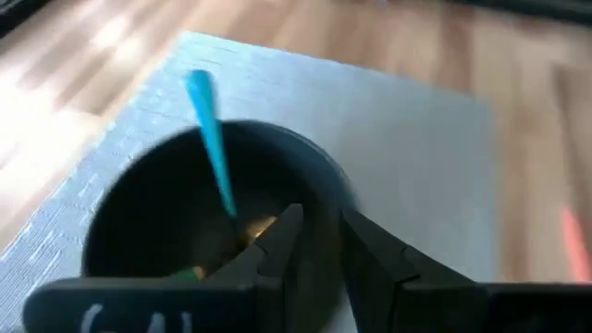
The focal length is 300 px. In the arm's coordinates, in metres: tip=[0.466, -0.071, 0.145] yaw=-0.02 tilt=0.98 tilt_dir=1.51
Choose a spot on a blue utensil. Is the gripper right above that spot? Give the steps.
Blue utensil: at (212, 139)
Going straight down, the gripper lands at: (302, 301)
Error right in the picture ≈ -0.063 m
Error up in the picture ≈ 0.078 m
Picture right, in the arm's axes = (cos(yaw), sin(yaw)) = (cos(-0.02), sin(-0.02)) = (1.000, -0.020)
Picture up, in the arm's axes = (-sin(yaw), cos(yaw)) = (0.020, 1.000)
Move = error right × picture right + error up × picture up = -0.063 × (1.000, -0.020) + 0.078 × (0.020, 1.000) = (-0.061, 0.079) m
Goal = tip + move = (0.466, -0.071) + (-0.061, 0.079) = (0.405, 0.008) m
Distance to move = √((-0.061)² + 0.079²) = 0.100 m
Lined up (within 0.02 m)? 0.100 ≥ 0.02, so no
